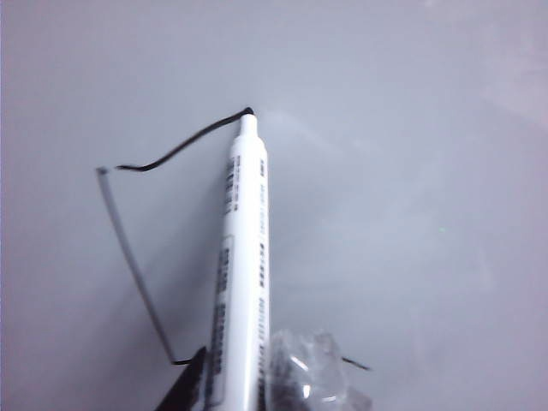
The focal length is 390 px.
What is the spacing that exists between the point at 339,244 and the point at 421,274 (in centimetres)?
3.7

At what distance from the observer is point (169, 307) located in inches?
8.24

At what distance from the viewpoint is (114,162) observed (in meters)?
0.181

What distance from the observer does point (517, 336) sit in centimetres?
17.0

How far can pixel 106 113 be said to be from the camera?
0.172 m

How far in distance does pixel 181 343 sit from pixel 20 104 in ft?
0.472

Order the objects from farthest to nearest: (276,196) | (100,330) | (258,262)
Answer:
(100,330), (276,196), (258,262)

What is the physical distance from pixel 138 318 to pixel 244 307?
0.143 m

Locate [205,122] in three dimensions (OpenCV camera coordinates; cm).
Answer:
(-3.1, -3.5, 16.4)

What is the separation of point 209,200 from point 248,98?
5.0 centimetres

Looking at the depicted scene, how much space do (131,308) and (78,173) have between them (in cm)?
7.9

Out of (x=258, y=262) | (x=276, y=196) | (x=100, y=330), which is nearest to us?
(x=258, y=262)

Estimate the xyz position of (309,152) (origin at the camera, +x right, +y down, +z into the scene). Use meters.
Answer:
(0.013, -0.021, 0.159)

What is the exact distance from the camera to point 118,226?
19.3 centimetres

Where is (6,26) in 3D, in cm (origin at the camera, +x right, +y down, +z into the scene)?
(-11.5, -7.5, 16.3)

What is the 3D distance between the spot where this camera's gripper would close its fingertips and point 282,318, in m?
0.099

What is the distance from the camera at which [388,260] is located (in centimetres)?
17.0

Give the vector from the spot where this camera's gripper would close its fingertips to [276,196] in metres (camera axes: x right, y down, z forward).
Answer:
(0.008, -0.041, 0.073)

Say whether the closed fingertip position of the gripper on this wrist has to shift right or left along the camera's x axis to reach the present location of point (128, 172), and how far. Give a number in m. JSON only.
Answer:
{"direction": "left", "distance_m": 0.061}

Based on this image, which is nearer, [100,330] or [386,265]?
[386,265]

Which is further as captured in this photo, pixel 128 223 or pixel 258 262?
pixel 128 223

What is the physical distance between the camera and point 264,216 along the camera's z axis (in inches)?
4.90

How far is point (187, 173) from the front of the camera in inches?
6.88

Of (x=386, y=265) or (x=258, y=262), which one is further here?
(x=386, y=265)

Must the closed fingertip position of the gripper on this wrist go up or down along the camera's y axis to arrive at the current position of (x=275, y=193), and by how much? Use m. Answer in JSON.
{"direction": "up", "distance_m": 0.042}

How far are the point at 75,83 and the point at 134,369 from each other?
0.165 meters

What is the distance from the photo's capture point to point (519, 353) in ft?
0.568
